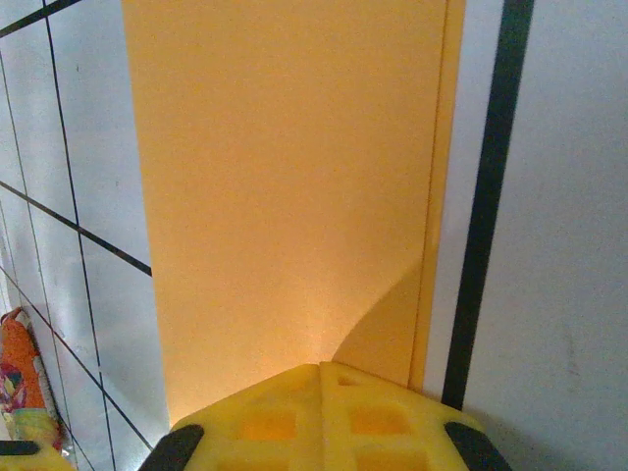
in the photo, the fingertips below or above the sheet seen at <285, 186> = Below.
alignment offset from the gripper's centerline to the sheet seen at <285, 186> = 0.8 centimetres to the left and 4.7 centimetres up.
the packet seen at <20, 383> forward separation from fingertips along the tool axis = 16.0 centimetres.
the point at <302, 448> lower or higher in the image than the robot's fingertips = Lower.
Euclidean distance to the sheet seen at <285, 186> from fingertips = 4.8 centimetres.
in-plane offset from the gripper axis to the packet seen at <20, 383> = 24.3 centimetres to the left and 17.3 centimetres down.
